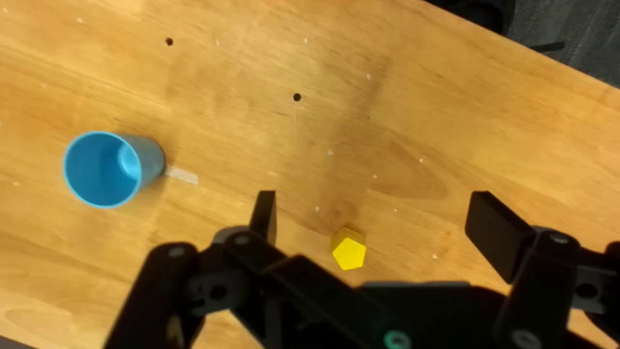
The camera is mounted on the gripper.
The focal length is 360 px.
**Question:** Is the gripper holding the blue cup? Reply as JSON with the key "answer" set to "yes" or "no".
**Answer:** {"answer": "no"}

**Question:** how far away is the spot at pixel (271, 143) from the camera in this shot
Measure in cm. A rough figure will do.
**Answer:** 43 cm

**Question:** Tell me the distance from the camera to the blue cup at (150, 157). Measure in cm. A rough figure will do.
**Answer:** 39 cm

**Question:** how far away is the spot at pixel (135, 225) from the camera in this shot
Measure in cm. A rough figure will do.
**Answer:** 45 cm

**Question:** How far does the camera sit from the yellow cube at (349, 253) in cm? A rough figure will do.
**Answer:** 41 cm

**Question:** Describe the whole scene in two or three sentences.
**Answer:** A camera looks down on a light brown tabletop with a blue cup on the left and a small yellow block with a pentagon-shaped face near the lower middle. The black fingers of a gripper reach in from the bottom of the view. A dark area is visible past the table's edge at the top right.

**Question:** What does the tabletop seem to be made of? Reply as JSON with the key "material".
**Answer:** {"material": "wood"}

